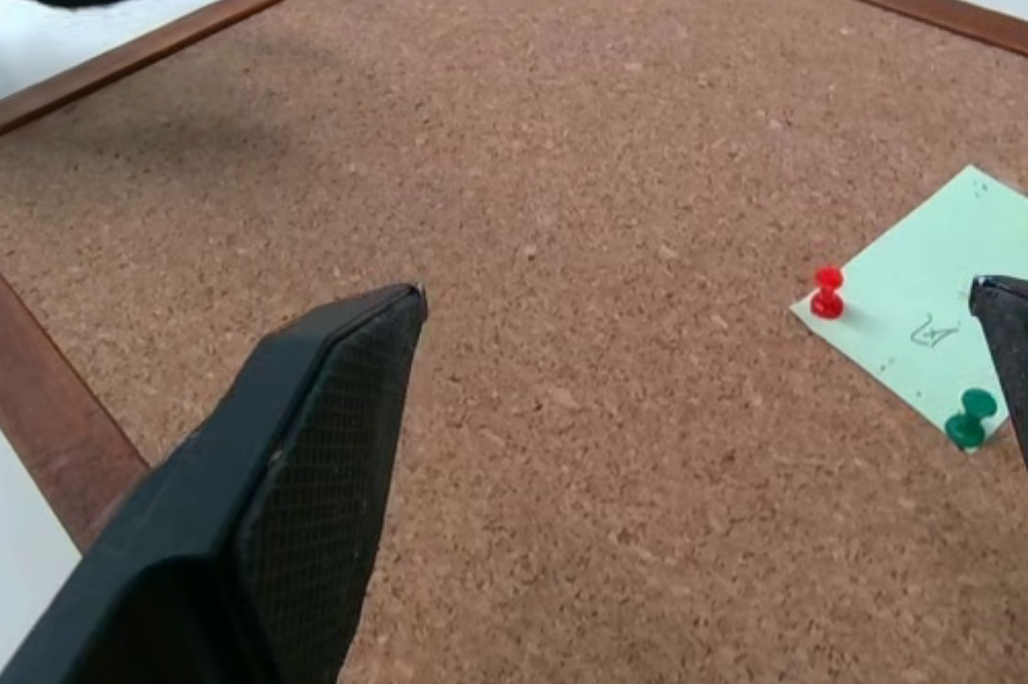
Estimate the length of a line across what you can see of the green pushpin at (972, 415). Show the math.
True span ≈ 1.2 cm
Opposite edges: (958, 444), (985, 391)
Span in the image = √((985 - 958)² + (444 - 391)²) = 59 px
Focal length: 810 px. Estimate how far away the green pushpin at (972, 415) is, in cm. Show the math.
Distance from the camera = focal length × true span / span in the image = 810 × 1.2 / 59 = 16.5 cm
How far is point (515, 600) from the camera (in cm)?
14.7
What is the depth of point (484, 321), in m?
0.19
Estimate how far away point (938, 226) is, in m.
0.21
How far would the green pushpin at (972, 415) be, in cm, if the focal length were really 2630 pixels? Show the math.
Distance from the camera = focal length × true span / span in the image = 2630 × 1.2 / 59 = 53.5 cm
